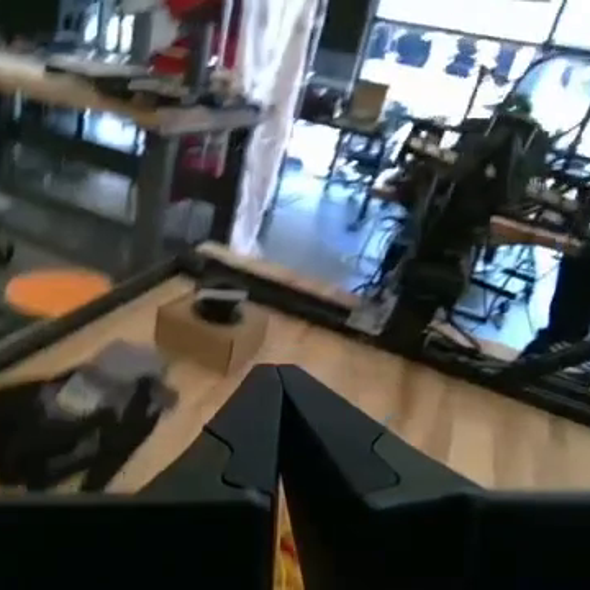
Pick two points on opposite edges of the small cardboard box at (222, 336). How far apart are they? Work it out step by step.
Real span ≈ 13.4 cm
Edge pixels: (156, 326), (262, 342)
Span in pixels = sqrt((262 - 156)^2 + (342 - 326)^2) = 107 px
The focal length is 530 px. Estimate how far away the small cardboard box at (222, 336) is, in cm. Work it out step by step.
Depth = focal length * real span / span in pixels = 530 * 13.4 / 107 = 66.4 cm
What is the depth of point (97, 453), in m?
0.46
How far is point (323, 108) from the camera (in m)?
4.15
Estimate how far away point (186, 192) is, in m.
2.03
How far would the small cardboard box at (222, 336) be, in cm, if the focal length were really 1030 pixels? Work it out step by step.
Depth = focal length * real span / span in pixels = 1030 * 13.4 / 107 = 129.0 cm
